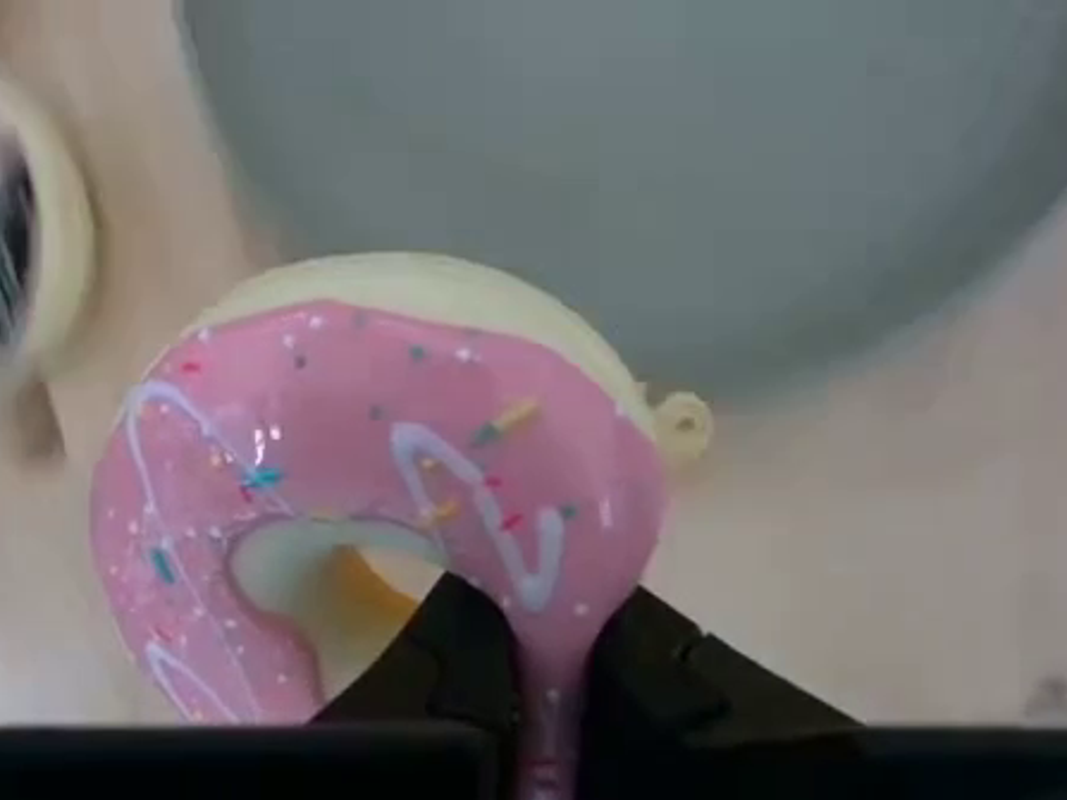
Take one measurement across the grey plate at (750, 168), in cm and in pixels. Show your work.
True size ≈ 17.3 cm
Edges: (254, 197), (1058, 197)
Apparent size = 1058 - 254 = 804 px
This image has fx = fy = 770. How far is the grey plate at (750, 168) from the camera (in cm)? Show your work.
Distance = focal length · true size / apparent size = 770 · 17.3 / 804 = 16.6 cm
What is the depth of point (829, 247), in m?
0.17
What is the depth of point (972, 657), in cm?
18.5
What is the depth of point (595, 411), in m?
0.08
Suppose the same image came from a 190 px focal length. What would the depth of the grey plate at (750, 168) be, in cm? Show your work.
Distance = focal length · true size / apparent size = 190 · 17.3 / 804 = 4.1 cm
